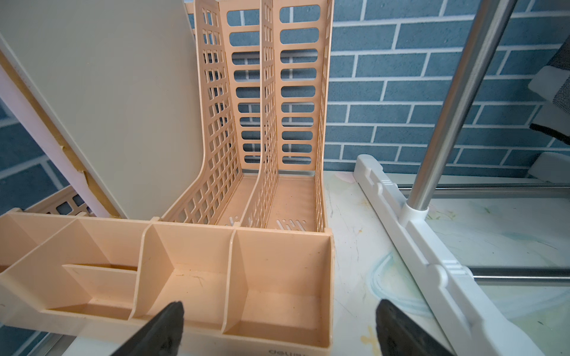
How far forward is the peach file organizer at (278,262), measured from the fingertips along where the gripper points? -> 0.074 m.
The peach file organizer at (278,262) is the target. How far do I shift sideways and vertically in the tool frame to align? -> Left by 0.001 m and down by 0.051 m.
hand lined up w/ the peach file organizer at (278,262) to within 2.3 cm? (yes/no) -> No.
